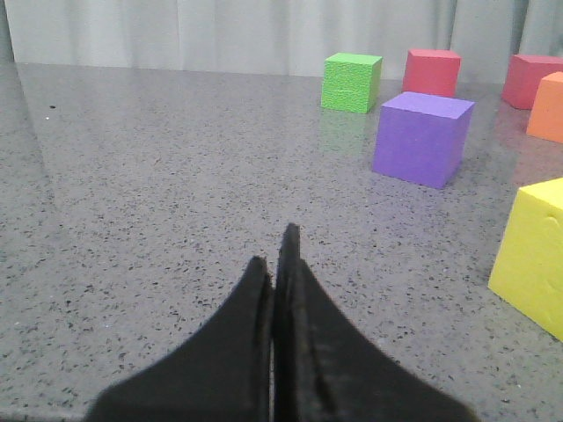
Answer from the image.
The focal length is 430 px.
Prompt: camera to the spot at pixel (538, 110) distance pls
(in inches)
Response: Depth: 18.2 inches.

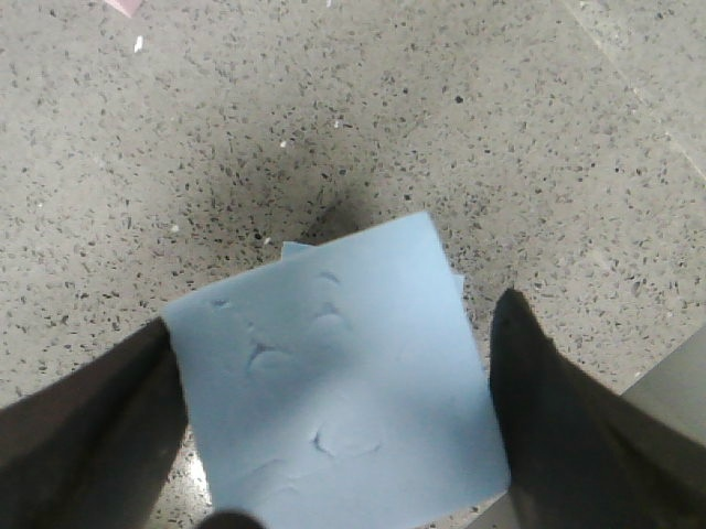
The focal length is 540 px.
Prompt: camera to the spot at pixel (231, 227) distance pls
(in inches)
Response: Depth: 8.9 inches.

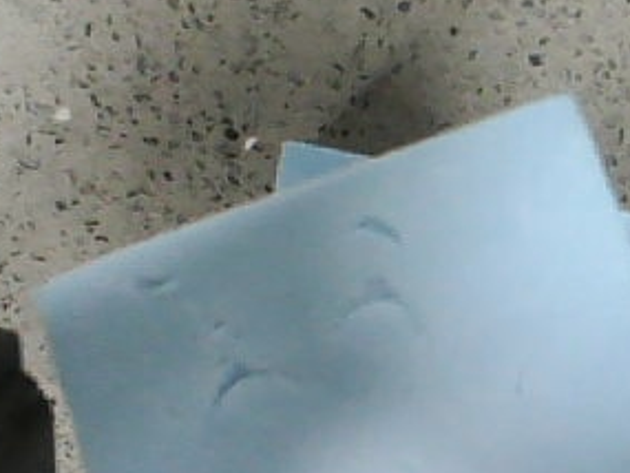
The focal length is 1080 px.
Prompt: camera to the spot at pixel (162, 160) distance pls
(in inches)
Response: Depth: 9.0 inches.

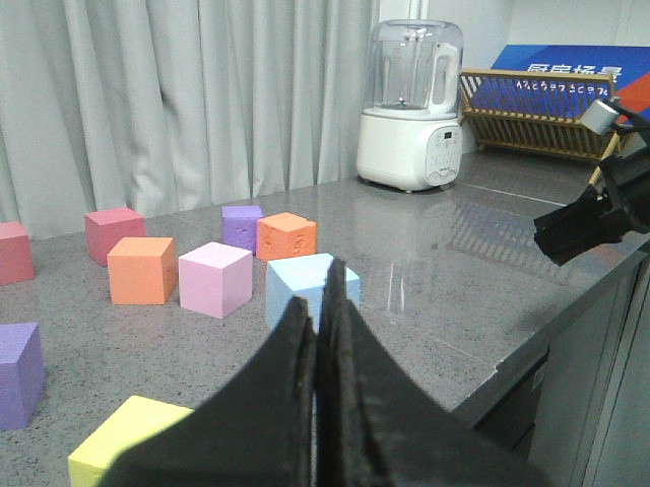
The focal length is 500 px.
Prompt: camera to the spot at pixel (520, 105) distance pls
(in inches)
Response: Depth: 58.2 inches.

